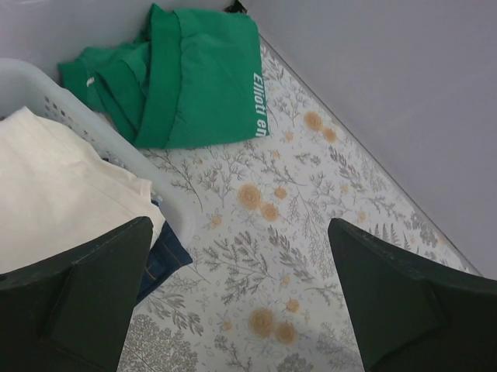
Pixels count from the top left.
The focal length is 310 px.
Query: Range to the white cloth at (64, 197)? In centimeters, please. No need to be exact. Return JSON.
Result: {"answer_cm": 29}
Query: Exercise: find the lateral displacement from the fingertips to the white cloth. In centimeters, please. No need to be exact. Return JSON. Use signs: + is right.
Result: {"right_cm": -17}
